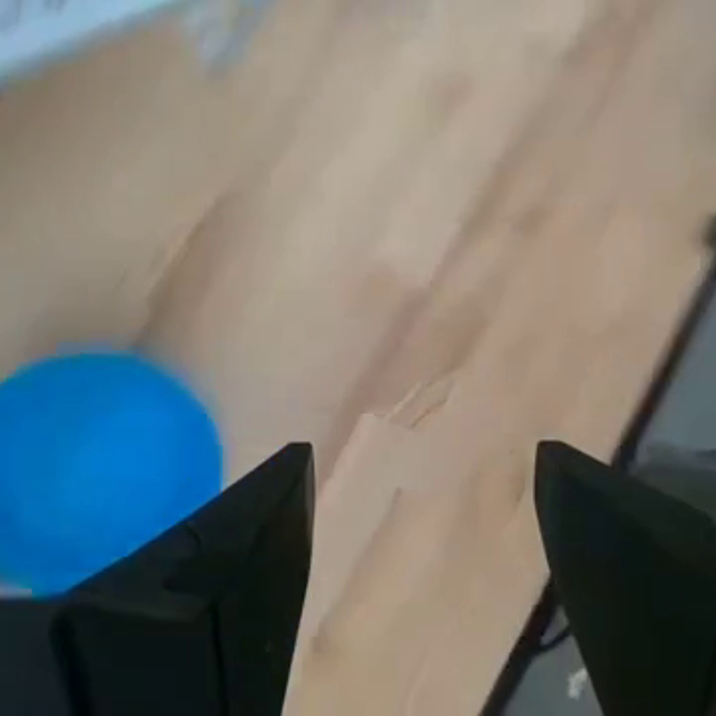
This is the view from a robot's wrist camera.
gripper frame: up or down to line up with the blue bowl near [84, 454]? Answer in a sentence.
To aim directly at the blue bowl near [84, 454], the end effector must shift, in its own frame, down.
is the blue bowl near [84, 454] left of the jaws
Yep.
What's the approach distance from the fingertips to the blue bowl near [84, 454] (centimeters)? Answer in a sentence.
Depth-wise, along the approach, the blue bowl near [84, 454] lies in front of the fingers by 20.0 cm.
